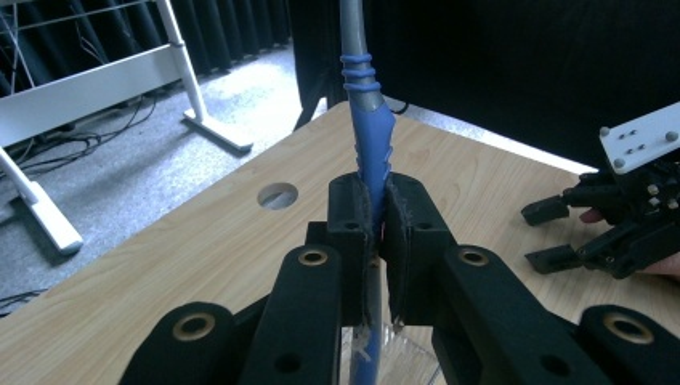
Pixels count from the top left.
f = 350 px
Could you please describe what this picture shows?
A black two-fingered gripper holds a blue and grey object upright over a light wooden table, with another black gripper at the right and a white metal frame on a grey carpet in the background.

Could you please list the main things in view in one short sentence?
In view are two black grippers, a blue and grey object, a wooden table with a round hole, a white metal frame, cables, a grey carpet and dark curtains.

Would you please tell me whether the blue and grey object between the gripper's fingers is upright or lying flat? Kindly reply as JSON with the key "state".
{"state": "upright"}

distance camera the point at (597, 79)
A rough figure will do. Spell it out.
eight hundred eighty-seven millimetres

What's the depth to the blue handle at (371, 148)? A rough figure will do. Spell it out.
ninety-eight millimetres

